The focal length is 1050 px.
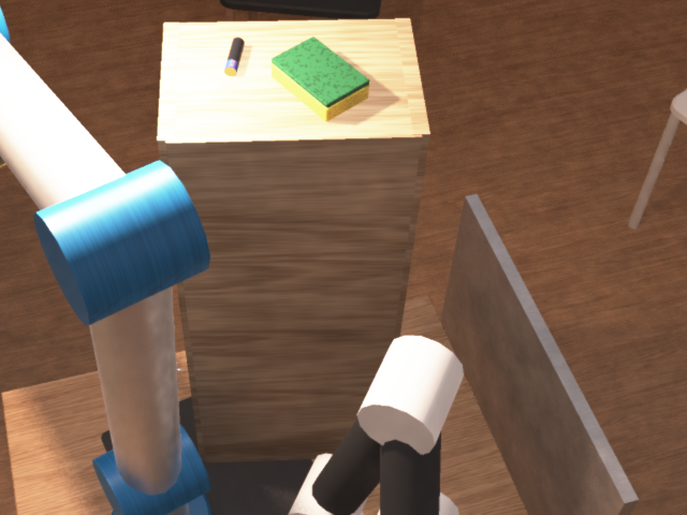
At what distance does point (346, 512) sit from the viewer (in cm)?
137.3

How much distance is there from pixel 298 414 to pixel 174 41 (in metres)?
0.590

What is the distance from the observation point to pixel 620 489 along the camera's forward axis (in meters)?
1.348

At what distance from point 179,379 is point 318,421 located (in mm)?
286

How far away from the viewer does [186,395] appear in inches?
65.74

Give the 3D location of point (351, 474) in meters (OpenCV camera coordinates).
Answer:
(0.010, 0.264, 1.276)

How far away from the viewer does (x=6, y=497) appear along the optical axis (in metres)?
2.383

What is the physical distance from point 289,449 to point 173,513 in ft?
0.749

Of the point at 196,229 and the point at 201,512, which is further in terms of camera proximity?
the point at 201,512

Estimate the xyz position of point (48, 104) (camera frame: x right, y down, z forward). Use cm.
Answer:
(-29.7, -15.4, 105.0)

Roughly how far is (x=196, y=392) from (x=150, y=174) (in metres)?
0.580

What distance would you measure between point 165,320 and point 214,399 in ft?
1.517

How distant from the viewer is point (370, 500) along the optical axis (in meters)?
1.570

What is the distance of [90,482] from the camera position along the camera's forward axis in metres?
1.567

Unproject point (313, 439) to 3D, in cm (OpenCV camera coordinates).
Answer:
(-4.4, 27.1, 156.1)

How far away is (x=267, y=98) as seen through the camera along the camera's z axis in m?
1.111

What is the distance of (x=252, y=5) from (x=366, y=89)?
5.944 feet

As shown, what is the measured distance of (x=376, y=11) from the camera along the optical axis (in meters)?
2.822

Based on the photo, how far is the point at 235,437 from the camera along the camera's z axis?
60.65 inches
